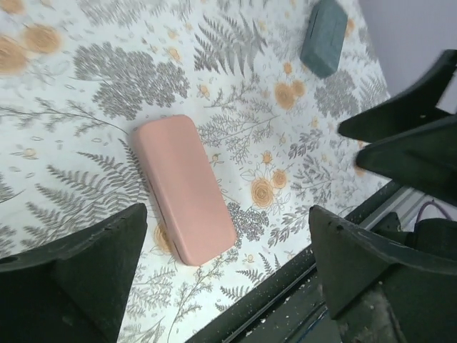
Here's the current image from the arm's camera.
Tell me if the pink case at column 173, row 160 is further right than the fingers. Write 1 for yes and 0 for no.
0
How far does the camera sit from the pink case?
Looks like 29.7cm.
